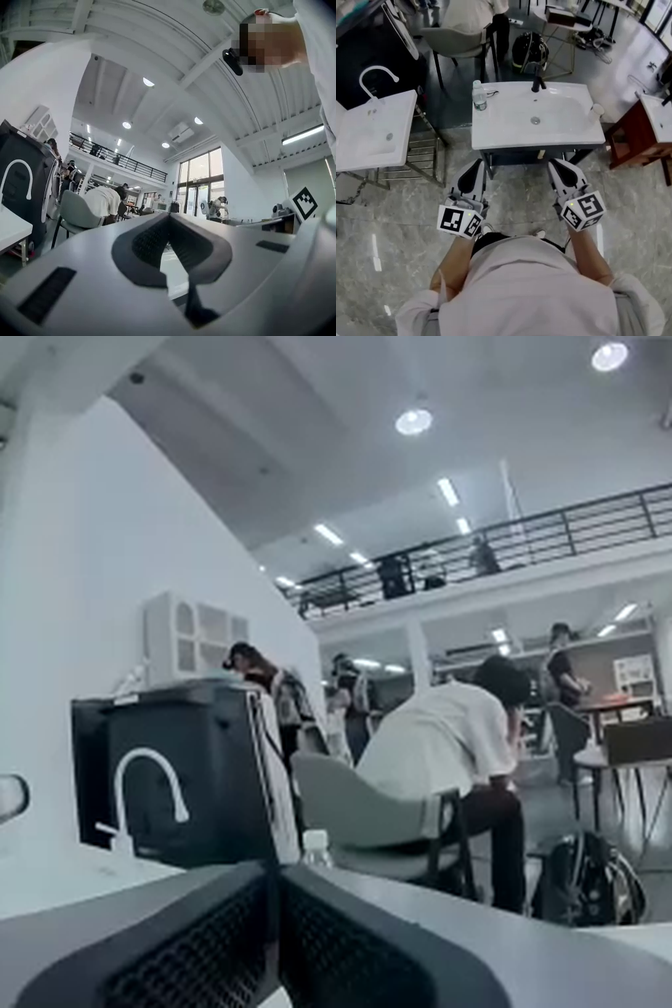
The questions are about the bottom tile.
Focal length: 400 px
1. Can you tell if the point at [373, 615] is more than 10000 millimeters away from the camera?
Nope
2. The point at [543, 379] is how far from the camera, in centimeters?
Around 524.3 centimeters
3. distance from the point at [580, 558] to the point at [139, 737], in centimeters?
Around 622.4 centimeters
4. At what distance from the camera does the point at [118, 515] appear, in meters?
Around 2.641 meters
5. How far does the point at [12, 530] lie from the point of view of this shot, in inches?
Around 46.2 inches
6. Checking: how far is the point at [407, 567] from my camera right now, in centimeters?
Around 680.9 centimeters
